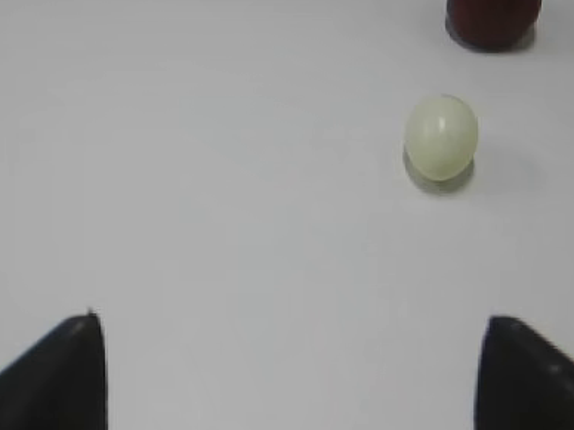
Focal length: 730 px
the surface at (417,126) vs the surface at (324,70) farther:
The surface at (324,70)
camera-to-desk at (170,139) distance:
51.6 cm
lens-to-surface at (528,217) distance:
47.4 cm
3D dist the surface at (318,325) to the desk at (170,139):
18.2 cm
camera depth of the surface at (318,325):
42.0 cm
